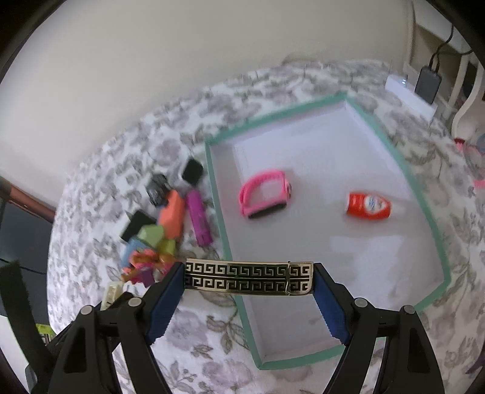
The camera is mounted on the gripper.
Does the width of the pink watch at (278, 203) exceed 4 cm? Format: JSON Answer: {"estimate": true}
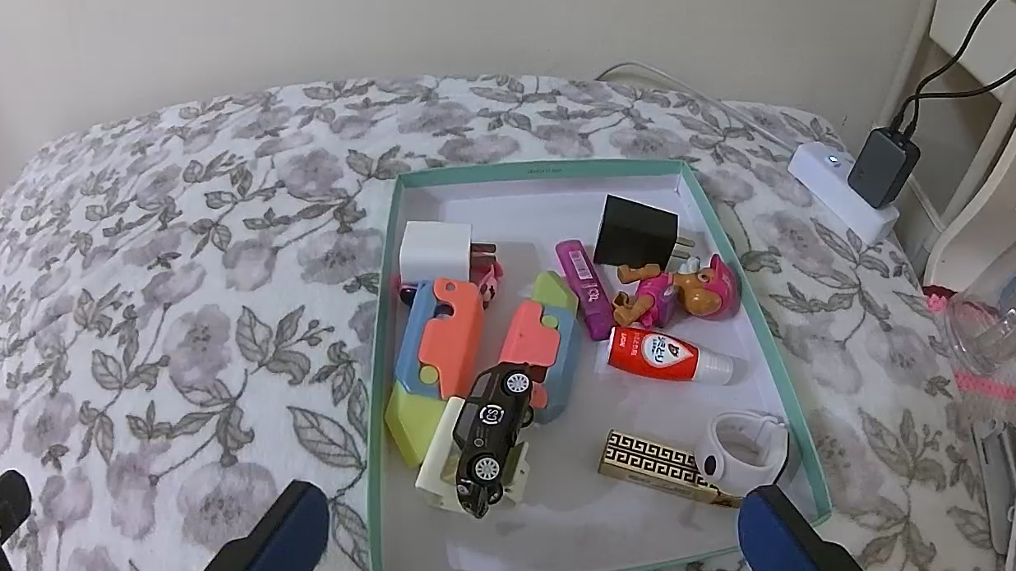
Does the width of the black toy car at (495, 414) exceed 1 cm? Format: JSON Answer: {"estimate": true}
